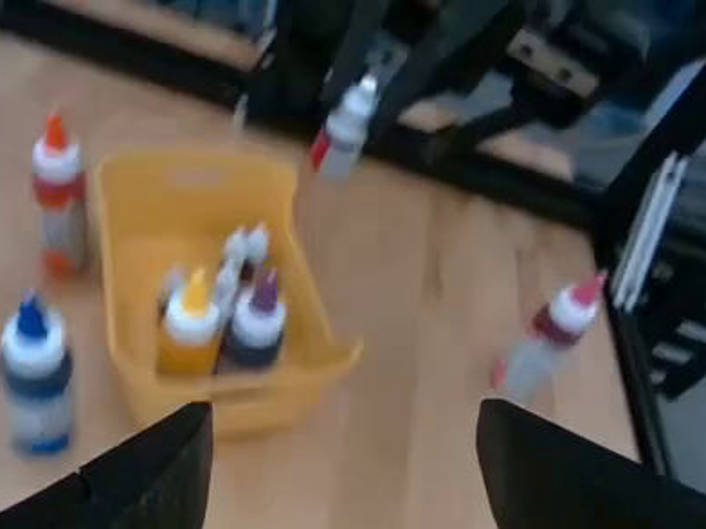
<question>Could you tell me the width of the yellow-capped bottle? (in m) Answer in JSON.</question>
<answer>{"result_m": 0.028}</answer>
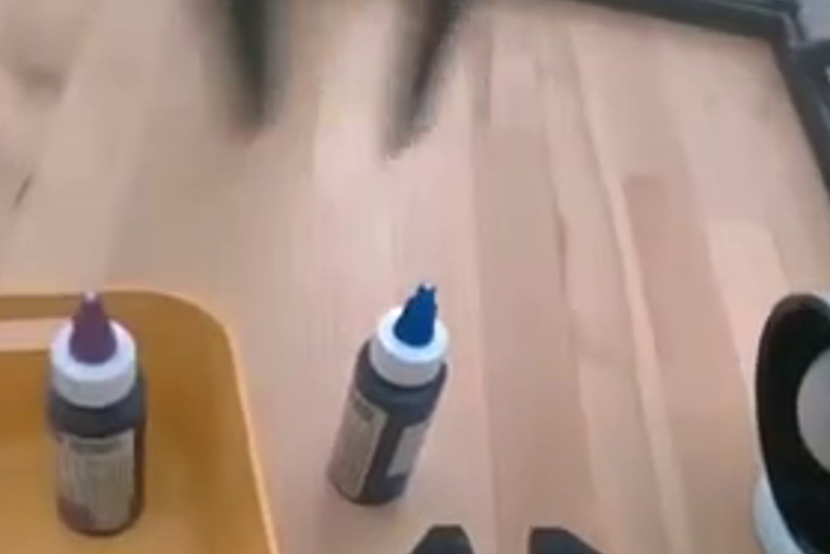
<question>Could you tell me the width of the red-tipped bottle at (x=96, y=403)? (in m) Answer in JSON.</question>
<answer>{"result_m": 0.031}</answer>
